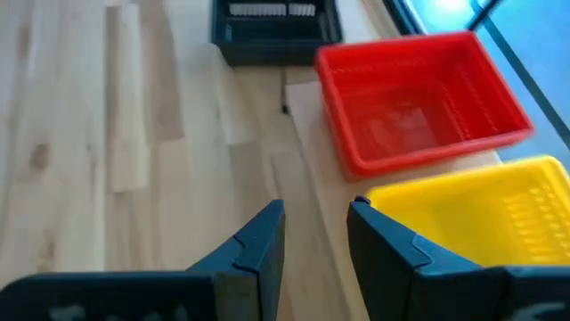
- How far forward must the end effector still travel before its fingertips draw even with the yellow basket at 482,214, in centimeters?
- 13.8 centimeters ahead.
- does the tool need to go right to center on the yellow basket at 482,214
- yep
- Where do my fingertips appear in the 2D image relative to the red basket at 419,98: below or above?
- The fingertips appear below the red basket at 419,98 in the 2D image.
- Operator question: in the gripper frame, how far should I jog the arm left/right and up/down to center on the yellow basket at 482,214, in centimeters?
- You'd move 16.8 centimeters right and 8.4 centimeters down.
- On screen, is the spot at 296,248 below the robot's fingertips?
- Yep.
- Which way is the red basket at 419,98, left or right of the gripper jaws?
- Going by the photo, right.
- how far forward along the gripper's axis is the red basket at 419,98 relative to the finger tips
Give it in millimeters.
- 231 millimeters from the fingertips.
